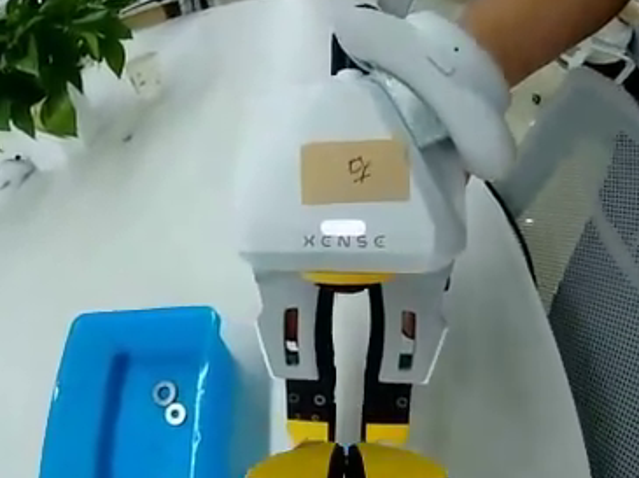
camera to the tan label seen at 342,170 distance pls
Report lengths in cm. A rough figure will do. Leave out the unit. 8
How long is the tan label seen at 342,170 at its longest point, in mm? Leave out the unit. 25
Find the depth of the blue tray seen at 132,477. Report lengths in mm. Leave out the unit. 197
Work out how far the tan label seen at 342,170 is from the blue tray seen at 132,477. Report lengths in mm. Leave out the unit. 245
